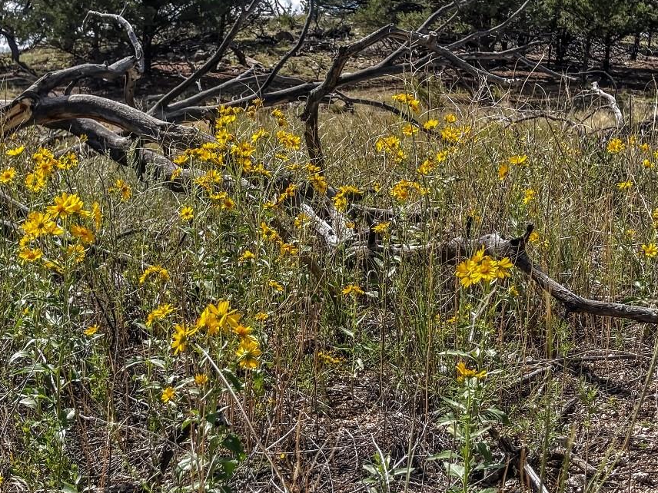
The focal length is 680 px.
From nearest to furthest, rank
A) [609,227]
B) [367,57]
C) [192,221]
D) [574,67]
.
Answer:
1. [192,221]
2. [609,227]
3. [367,57]
4. [574,67]

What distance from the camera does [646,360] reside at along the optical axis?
8.38ft

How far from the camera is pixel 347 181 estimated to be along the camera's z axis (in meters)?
3.90

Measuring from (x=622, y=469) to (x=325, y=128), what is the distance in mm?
4583

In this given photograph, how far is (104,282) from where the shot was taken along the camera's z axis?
241 centimetres

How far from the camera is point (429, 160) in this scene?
292cm

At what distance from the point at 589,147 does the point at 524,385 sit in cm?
240

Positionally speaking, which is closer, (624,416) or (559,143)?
(624,416)

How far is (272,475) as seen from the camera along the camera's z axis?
1901 mm

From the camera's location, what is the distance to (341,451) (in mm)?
2074

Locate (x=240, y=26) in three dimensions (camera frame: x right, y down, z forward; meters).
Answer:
(-0.66, -1.64, 5.00)

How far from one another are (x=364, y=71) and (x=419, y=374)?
8.50 feet

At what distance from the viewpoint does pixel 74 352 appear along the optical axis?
202cm

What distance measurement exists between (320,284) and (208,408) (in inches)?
39.1

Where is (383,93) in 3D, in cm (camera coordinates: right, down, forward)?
(101, -286, 1270)

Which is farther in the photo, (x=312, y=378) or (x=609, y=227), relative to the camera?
(x=609, y=227)

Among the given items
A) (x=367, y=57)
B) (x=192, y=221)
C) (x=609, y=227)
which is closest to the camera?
(x=192, y=221)

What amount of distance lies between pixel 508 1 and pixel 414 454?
19.0 meters

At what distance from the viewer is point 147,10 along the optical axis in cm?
1944

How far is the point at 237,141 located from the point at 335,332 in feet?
2.86

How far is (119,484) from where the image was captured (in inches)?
74.7

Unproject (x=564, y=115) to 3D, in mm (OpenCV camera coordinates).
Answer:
(1635, -917, 4855)

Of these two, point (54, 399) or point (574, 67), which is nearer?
point (54, 399)
